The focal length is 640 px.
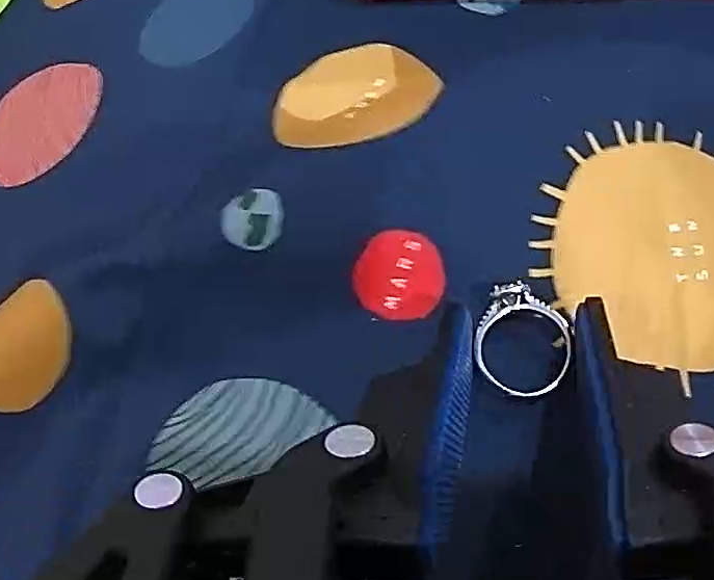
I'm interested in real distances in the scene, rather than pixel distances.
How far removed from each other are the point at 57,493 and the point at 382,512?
0.300ft

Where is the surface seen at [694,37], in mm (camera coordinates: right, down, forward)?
(97, -72, 156)

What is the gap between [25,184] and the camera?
6.84 inches

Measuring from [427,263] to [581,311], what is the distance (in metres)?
0.037

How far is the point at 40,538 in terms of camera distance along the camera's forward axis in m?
0.127

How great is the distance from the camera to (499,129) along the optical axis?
152 mm

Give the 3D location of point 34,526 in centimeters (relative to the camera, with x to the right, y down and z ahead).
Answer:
(-7.7, 5.7, 12.9)

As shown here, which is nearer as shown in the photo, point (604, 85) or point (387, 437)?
point (387, 437)

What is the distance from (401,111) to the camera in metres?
0.159

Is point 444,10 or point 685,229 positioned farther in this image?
point 444,10

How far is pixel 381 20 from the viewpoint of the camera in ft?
0.584

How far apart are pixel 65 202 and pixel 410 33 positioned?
0.363 feet

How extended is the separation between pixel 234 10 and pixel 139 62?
3.5 centimetres

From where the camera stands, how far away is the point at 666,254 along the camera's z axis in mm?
132

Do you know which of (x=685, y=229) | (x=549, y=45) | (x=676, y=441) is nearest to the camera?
(x=676, y=441)

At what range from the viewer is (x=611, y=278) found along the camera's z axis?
5.23 inches

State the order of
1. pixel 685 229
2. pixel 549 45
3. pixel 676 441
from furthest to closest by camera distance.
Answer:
pixel 549 45 > pixel 685 229 > pixel 676 441

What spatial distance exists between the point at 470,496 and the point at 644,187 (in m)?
0.083

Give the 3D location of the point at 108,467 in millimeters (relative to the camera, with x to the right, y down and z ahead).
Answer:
(-56, 41, 132)

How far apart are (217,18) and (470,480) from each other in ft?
0.512

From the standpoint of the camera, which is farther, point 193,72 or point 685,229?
point 193,72

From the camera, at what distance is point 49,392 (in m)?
0.141

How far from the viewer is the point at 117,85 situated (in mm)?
185
